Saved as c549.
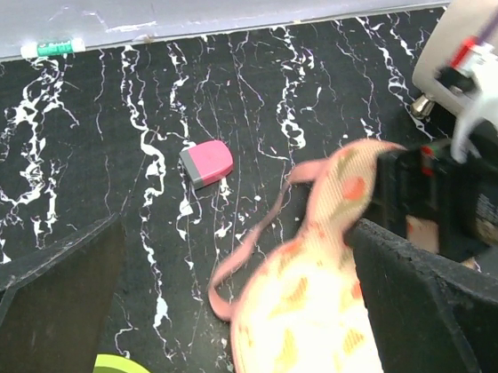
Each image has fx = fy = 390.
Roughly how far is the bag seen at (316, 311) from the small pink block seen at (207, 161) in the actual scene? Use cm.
19.1

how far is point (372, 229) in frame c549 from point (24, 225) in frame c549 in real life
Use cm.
39.2

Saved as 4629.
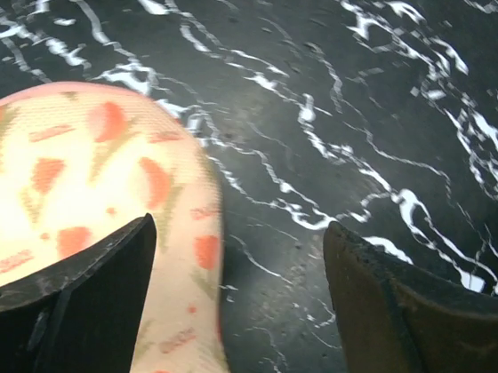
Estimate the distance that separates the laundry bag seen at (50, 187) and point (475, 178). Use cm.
29.3

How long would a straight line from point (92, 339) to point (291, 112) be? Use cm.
22.3

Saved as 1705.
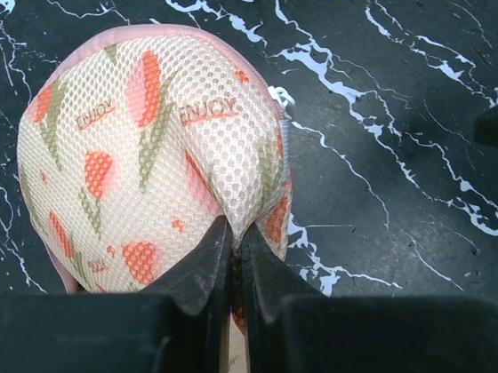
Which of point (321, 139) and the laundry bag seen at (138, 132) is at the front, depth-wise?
laundry bag seen at (138, 132)

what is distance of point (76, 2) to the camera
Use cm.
28.4

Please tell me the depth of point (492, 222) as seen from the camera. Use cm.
25.2

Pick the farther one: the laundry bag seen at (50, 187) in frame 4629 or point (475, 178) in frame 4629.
point (475, 178) in frame 4629

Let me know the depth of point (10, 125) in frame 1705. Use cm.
27.9

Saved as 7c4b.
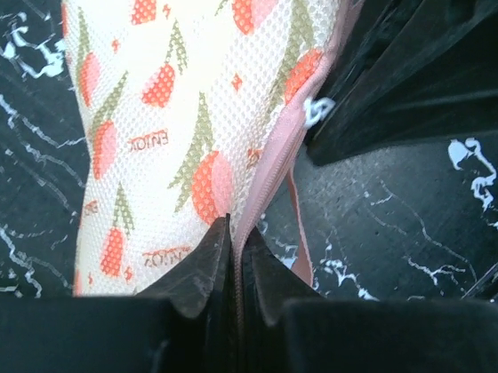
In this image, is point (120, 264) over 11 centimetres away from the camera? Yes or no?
yes

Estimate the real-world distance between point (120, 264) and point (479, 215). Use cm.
23.9

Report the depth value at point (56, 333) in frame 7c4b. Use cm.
3.2

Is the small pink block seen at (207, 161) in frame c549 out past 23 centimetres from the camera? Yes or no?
yes

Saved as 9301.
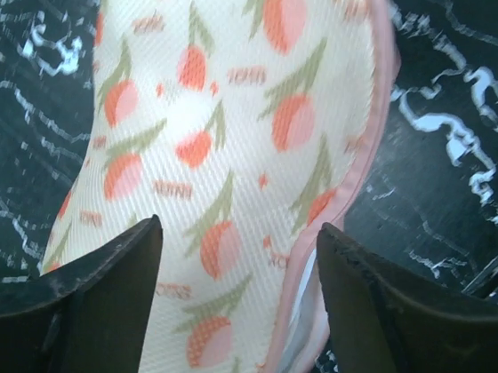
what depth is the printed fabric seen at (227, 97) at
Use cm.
18.9

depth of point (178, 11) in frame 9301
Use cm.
18.8

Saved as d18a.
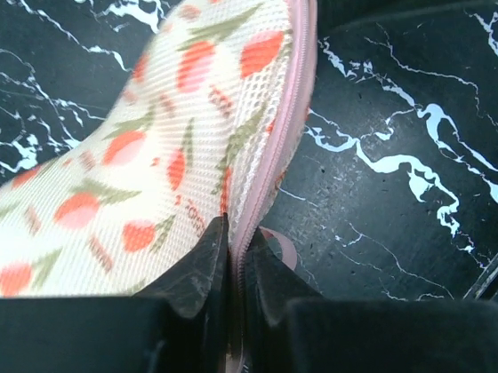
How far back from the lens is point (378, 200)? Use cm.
27.6

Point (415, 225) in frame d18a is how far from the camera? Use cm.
27.8

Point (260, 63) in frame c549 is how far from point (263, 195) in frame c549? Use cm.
19.3

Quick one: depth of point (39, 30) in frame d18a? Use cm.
25.9

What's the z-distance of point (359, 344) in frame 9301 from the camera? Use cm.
9.4

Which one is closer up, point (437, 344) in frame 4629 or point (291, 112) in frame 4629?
point (437, 344) in frame 4629

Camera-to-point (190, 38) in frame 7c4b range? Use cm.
16.4

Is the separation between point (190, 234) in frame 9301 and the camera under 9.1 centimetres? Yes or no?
no

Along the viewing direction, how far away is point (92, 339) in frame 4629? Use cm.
9.0

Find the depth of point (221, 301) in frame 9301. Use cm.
19.3

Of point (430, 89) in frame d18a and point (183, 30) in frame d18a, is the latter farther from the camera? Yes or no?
no

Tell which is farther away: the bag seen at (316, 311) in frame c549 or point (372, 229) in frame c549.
bag seen at (316, 311) in frame c549

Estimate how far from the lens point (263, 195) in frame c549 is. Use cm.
43.0

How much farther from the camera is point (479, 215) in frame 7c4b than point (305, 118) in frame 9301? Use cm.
9.3

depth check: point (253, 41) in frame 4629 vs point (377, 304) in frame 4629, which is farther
point (253, 41) in frame 4629

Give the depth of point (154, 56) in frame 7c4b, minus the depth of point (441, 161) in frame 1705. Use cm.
-8.2

